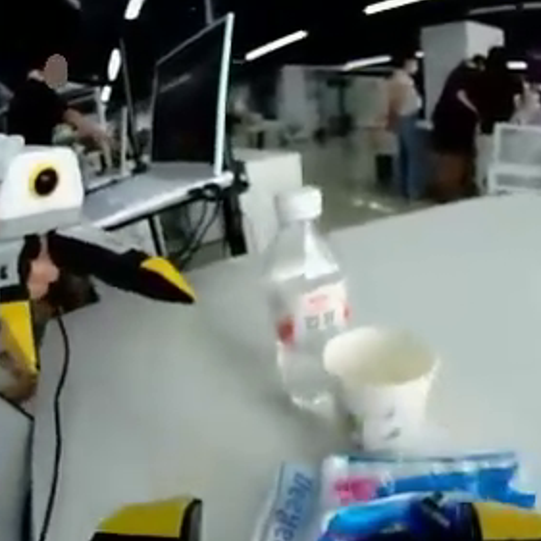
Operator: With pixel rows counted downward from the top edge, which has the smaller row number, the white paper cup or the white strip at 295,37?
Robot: the white strip
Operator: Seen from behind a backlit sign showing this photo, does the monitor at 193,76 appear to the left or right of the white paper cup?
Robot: right
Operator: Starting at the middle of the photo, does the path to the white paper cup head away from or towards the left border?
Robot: away from
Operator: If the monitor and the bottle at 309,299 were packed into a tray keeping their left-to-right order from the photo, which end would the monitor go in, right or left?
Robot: left
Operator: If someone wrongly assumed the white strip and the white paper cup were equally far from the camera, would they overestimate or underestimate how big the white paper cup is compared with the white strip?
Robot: overestimate
